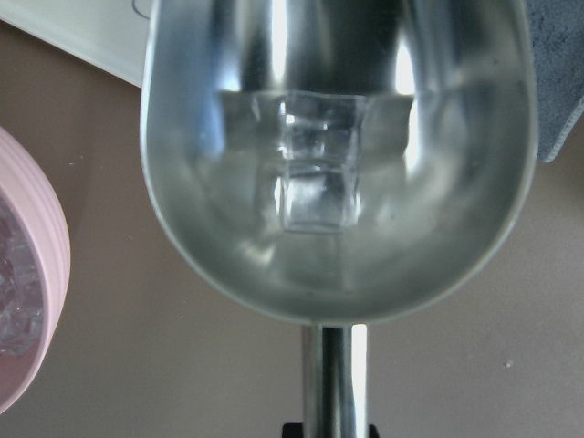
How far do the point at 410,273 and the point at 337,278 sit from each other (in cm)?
2.1

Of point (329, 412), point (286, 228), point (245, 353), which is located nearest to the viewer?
point (329, 412)

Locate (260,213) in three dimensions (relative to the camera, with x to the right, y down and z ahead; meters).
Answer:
(-0.009, -0.001, 0.117)

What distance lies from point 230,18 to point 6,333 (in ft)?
0.766

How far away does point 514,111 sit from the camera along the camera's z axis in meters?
0.121

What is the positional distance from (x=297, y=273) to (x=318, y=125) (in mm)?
42

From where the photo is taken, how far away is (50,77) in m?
0.252

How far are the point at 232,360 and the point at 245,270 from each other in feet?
0.791

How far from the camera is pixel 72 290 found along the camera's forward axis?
0.986 feet

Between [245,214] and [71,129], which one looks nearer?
[245,214]

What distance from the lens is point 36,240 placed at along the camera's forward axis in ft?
0.614

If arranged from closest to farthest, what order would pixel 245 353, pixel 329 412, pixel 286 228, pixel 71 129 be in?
1. pixel 329 412
2. pixel 286 228
3. pixel 71 129
4. pixel 245 353

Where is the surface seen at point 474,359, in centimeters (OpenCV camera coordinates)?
(14.8, 11.5, 34.2)

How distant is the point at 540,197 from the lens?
11.69 inches

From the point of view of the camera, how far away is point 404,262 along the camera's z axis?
0.389 feet

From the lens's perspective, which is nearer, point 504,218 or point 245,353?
point 504,218

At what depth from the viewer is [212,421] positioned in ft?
1.144

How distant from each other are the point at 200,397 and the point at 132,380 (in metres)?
0.054

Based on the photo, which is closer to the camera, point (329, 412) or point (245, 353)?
point (329, 412)

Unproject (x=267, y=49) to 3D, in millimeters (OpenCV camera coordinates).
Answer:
(-7, -47, 119)

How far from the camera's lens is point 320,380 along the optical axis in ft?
0.313

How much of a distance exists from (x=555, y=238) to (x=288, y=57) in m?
0.278

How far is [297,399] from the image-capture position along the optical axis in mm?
346
